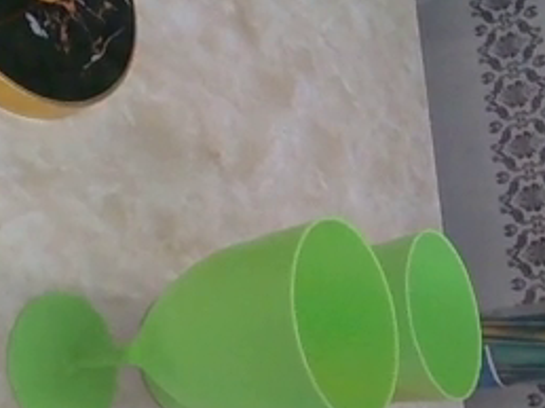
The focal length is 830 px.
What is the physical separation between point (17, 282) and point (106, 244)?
71mm

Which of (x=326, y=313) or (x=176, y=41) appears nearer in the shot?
(x=326, y=313)

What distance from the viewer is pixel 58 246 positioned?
1.426ft

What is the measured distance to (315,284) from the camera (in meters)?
0.370

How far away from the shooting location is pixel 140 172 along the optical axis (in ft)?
1.662

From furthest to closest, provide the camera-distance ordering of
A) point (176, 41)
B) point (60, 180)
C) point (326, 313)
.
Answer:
point (176, 41)
point (60, 180)
point (326, 313)

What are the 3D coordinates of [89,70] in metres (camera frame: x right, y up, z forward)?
(-0.102, 0.074, 0.459)

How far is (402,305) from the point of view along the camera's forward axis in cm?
37.9

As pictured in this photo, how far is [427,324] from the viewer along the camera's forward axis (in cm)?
42.5

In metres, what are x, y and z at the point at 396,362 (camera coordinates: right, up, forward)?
(0.051, -0.067, 0.360)

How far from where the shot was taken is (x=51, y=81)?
1.416 feet

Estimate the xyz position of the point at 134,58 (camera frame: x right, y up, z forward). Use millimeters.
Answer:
(-88, 92, 527)

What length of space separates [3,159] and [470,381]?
258 mm

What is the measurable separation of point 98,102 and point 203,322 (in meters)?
0.208

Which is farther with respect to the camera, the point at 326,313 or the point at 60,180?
the point at 60,180

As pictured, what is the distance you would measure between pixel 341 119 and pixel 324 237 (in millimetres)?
413

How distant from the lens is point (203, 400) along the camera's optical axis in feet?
1.127

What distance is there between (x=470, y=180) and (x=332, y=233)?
646mm

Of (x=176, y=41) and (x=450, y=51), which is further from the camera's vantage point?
(x=450, y=51)

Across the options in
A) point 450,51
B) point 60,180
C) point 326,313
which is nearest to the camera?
point 326,313

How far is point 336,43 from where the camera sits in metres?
0.783

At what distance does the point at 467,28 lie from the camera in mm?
1016

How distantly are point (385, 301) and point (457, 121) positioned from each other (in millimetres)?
658
